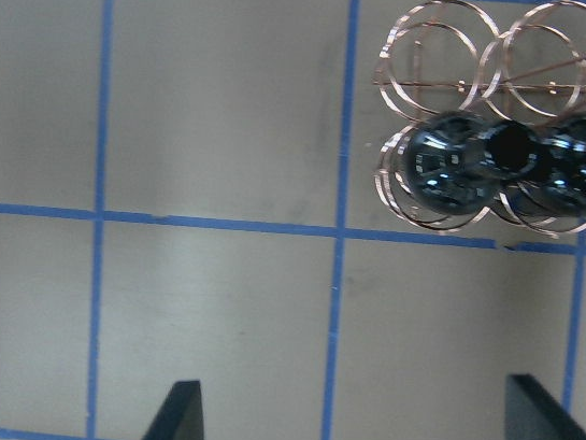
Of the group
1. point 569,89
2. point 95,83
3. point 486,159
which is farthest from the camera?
point 95,83

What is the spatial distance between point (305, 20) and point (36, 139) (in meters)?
0.295

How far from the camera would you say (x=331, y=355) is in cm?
50.6

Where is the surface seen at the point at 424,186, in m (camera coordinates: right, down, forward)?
(0.086, -0.022, 0.323)

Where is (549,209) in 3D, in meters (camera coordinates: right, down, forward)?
(0.181, -0.007, 0.342)

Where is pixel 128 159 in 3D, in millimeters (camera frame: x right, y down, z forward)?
(-164, -61, 505)

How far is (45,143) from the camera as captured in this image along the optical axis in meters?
0.510

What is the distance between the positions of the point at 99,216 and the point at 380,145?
291 mm

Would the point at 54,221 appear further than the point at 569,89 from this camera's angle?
Yes

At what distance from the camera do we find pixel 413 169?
12.90 inches

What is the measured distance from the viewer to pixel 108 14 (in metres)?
0.492

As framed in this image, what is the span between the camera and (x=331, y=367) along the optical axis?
19.97 inches

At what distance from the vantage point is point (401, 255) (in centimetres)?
49.1

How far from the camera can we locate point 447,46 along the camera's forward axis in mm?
469

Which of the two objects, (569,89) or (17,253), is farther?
(17,253)

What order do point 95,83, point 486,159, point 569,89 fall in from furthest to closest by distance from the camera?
point 95,83 > point 569,89 > point 486,159

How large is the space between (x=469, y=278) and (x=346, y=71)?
0.777 feet

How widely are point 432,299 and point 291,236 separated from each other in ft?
0.505

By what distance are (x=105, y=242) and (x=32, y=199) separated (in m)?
0.086

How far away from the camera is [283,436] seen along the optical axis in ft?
1.699

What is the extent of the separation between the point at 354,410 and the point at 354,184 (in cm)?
22.9

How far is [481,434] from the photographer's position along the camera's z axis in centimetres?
50.1

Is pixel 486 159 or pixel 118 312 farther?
pixel 118 312
